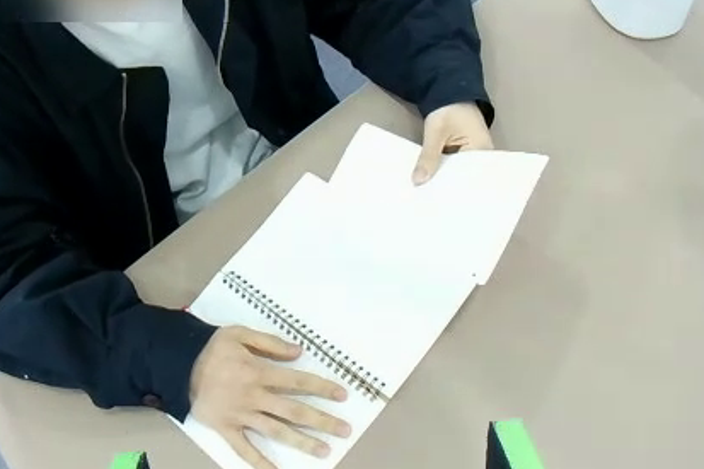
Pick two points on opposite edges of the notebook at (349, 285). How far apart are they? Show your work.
True size ≈ 20.7 cm
Endpoints: (268, 218), (427, 350)
Size in the image = sqrt((427 - 268)^2 + (350 - 218)^2) = 207 px
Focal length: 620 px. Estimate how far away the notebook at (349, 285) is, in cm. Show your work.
Distance from the camera = focal length * true size / size in the image = 620 * 20.7 / 207 = 62.0 cm
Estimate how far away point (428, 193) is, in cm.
55.3
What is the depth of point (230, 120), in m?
0.747
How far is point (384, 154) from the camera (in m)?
0.590
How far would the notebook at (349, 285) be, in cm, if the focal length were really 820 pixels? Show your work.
Distance from the camera = focal length * true size / size in the image = 820 * 20.7 / 207 = 82.0 cm
